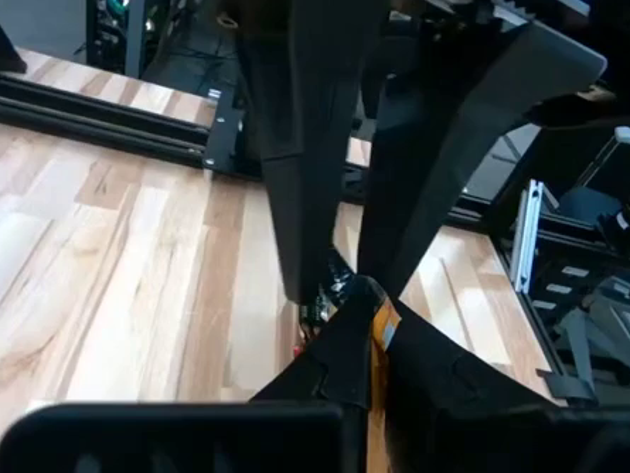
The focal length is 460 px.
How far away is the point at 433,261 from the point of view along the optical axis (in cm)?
60.4

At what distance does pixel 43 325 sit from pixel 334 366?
38.2 centimetres

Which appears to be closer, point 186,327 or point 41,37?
point 186,327

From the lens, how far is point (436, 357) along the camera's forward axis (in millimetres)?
71

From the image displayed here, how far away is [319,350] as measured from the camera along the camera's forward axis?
0.247 feet

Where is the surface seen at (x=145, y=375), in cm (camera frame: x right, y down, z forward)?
(-13.5, 11.1, 36.9)

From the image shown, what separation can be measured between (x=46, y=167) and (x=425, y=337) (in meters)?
0.541

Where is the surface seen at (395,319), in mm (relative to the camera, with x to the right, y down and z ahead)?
(16, 16, 89)

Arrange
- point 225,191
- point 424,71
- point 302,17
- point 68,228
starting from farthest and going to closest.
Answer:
point 225,191 → point 68,228 → point 424,71 → point 302,17

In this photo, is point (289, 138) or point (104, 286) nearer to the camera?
point (289, 138)

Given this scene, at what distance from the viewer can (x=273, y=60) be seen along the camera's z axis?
0.119 metres

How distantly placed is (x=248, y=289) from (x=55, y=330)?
171mm

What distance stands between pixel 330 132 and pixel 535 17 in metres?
0.069

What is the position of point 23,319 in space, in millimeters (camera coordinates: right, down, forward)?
(-234, 67, 373)

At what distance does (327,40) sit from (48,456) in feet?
0.276

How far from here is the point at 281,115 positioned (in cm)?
11.6

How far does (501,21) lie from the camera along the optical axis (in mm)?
115

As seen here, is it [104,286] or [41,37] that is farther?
[41,37]

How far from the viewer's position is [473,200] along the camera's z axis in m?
0.703

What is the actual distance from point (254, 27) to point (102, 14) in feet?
8.274

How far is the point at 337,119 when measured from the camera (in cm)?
10.1

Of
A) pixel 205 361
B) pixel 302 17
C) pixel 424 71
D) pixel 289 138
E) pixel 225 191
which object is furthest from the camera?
pixel 225 191

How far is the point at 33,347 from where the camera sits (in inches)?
14.14
